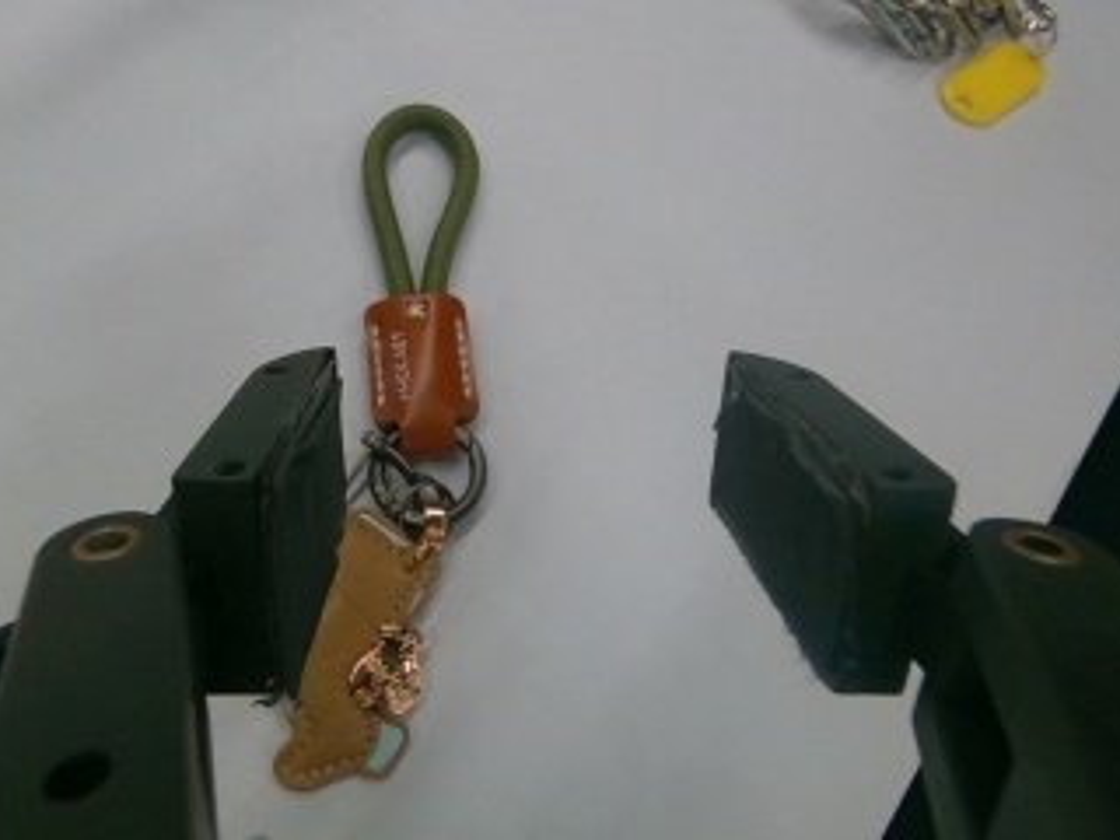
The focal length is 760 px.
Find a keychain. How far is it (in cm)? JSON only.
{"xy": [362, 673], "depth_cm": 15.9}
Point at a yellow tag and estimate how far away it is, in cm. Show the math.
Location: (992, 85)
Edge pixels: (975, 57), (1010, 109)
Size in the image = sqrt((1010 - 975)^2 + (109 - 57)^2) = 63 px
True size ≈ 2.2 cm
Distance = focal length * true size / size in the image = 760 * 2.2 / 63 = 26.5 cm
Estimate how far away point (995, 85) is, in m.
0.258
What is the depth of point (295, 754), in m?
0.155
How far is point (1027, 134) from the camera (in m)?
0.259
